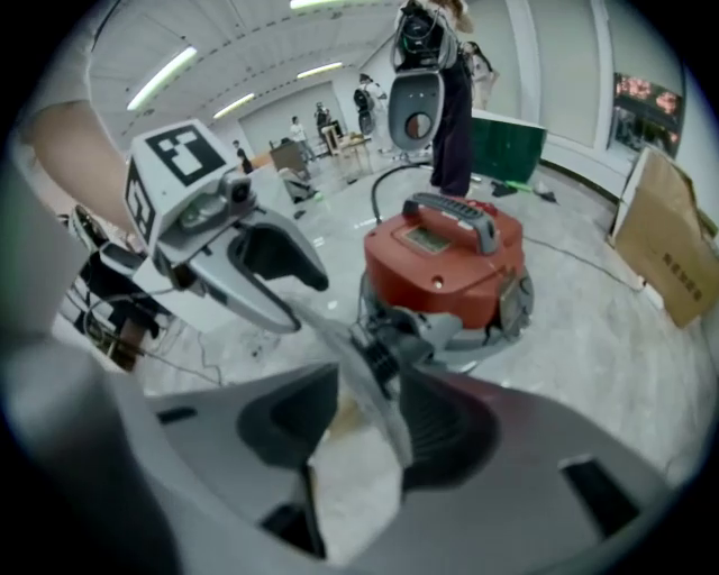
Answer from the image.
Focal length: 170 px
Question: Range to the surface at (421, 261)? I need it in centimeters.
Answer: 18

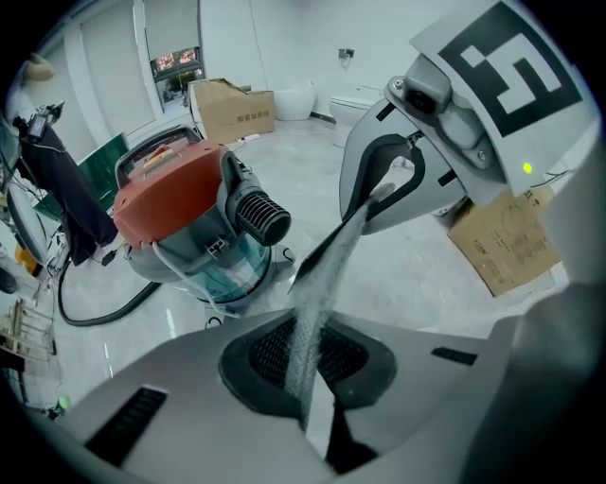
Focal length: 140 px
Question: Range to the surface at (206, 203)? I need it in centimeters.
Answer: 16

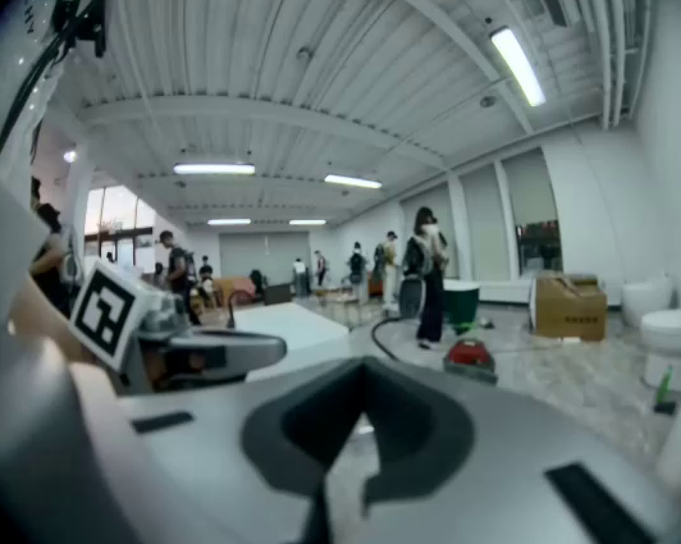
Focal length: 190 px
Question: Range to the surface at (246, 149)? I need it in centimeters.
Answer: 263

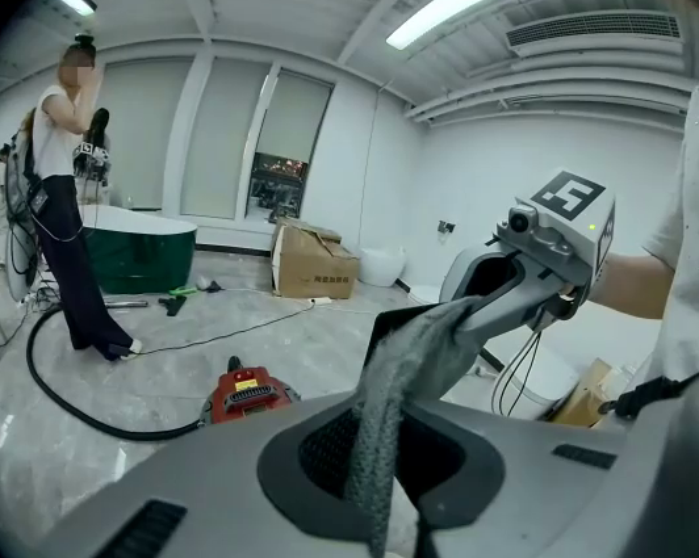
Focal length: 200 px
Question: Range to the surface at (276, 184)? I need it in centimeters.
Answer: 262

